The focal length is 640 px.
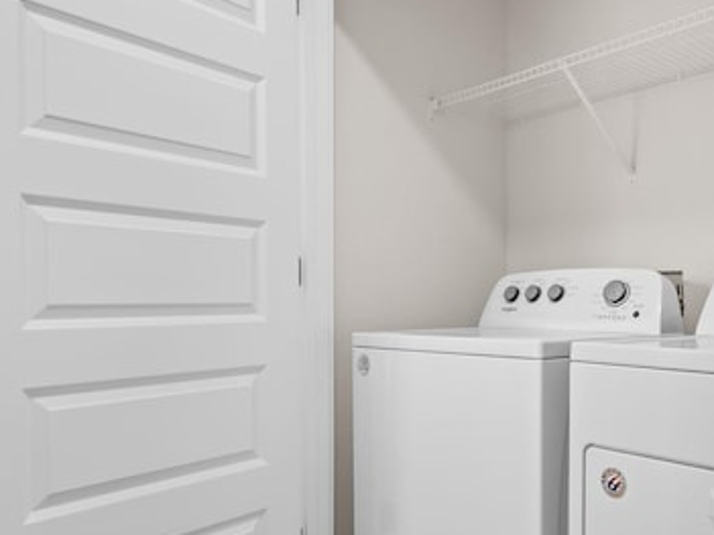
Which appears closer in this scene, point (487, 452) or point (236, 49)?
point (487, 452)

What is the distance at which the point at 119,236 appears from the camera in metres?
1.45

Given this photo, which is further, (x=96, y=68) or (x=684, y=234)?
(x=684, y=234)

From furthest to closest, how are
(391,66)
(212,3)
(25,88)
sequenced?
(391,66), (212,3), (25,88)

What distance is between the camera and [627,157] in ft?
6.50

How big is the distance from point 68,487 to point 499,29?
2.04m

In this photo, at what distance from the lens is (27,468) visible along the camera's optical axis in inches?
51.5

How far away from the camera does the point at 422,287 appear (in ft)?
6.98

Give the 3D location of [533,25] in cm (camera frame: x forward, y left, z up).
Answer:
(233, -65, 88)

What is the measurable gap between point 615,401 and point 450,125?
1341 millimetres

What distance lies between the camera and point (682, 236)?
71.4 inches

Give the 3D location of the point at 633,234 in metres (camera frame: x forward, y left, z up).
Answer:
(1.95, -0.88, 0.10)

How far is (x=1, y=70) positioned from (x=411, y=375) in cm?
104

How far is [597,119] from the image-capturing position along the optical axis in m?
1.87

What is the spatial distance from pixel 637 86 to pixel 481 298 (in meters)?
0.88

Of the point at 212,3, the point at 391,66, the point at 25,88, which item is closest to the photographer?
the point at 25,88

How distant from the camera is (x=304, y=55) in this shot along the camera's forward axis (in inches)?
72.4

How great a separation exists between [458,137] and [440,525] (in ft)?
4.40

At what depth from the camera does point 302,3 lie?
6.04 ft

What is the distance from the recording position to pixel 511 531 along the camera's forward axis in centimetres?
131

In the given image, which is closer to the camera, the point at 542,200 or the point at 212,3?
the point at 212,3

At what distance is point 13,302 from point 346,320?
884 mm

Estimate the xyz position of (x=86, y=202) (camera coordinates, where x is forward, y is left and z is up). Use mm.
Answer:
(1415, 538, 128)
